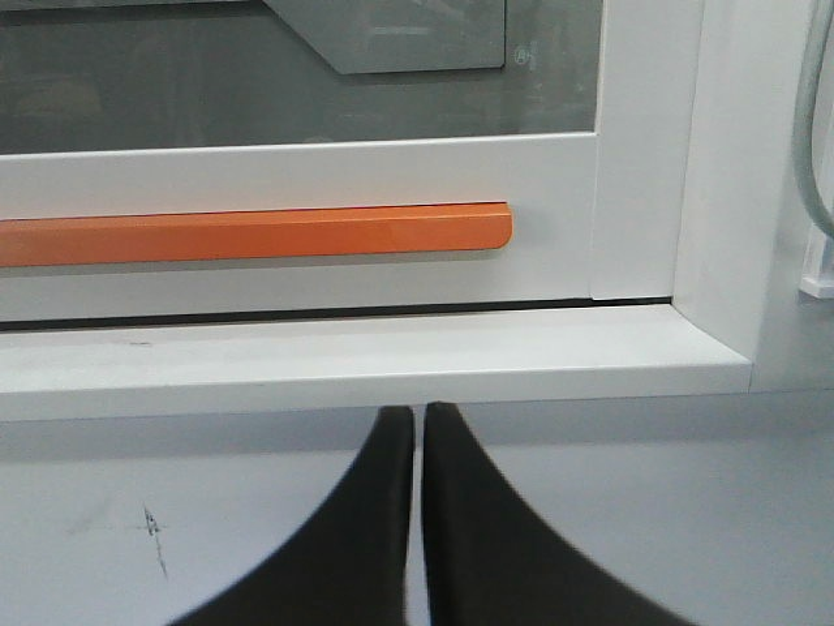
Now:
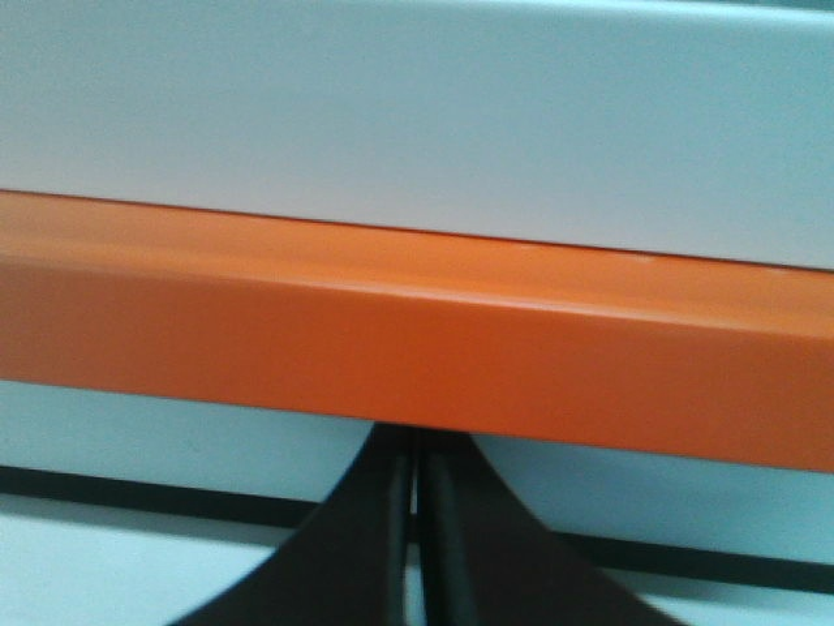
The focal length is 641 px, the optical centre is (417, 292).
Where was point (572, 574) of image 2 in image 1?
on the gripper
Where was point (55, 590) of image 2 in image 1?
[228, 345]
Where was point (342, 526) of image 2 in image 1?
on the gripper
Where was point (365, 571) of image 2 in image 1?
on the gripper
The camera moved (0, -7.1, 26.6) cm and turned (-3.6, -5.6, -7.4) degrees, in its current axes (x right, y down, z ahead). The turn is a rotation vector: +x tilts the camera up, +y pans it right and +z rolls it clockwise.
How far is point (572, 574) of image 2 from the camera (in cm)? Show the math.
In image 1: it moves with the camera, so can't triangulate
Depth by eye ~ 6.7 cm
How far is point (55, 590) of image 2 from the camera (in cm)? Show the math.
In image 1: (228, 345)
Lens distortion: small
Without the rotation = (228, 345) rotated by (3.6, 5.6, 7.4) degrees = (292, 284)
Parallax in y = 284 - 590 = -306 px
Pixels from centre = 284 - 292 = -8 px
Depth = (focal length * move down - pixels from centre * move ahead) / parallax = (641 * (-7.1) - (-8) * 26.6) / (-306) = (-4551.1 - (-212.8)) / (-306) = -4338.3 / (-306) = 14.2 cm
